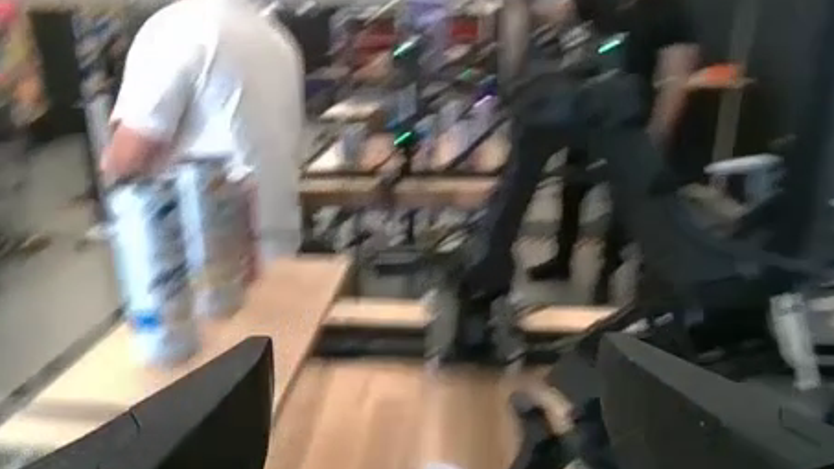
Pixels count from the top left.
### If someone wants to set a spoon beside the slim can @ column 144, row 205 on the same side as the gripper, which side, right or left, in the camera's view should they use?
Right

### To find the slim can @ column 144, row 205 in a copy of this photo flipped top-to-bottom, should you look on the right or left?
Left

